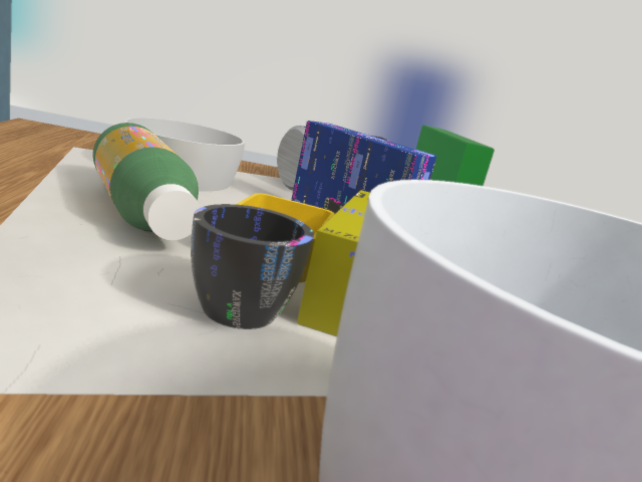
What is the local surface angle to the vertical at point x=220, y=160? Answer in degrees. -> 7 deg.
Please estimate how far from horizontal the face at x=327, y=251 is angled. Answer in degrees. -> 90 deg.
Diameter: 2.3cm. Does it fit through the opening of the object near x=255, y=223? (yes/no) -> Yes.
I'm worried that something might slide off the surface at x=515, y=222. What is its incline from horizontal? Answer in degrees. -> 90 deg.
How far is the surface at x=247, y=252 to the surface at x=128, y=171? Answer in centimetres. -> 13.2cm.
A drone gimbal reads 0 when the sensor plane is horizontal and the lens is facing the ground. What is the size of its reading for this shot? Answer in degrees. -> 72 deg.
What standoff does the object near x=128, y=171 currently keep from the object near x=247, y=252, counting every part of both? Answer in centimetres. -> 3.8cm.
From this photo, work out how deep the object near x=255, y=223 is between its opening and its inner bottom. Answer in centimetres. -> 4.2cm.
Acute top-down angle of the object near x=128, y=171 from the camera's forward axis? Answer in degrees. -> 34 deg.
